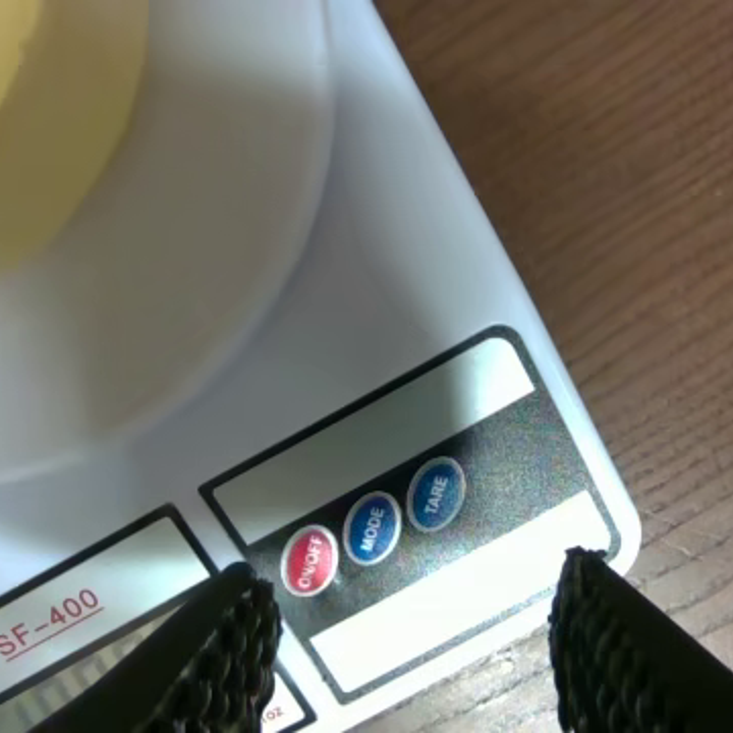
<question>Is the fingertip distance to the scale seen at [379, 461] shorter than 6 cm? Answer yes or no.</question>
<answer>Yes</answer>
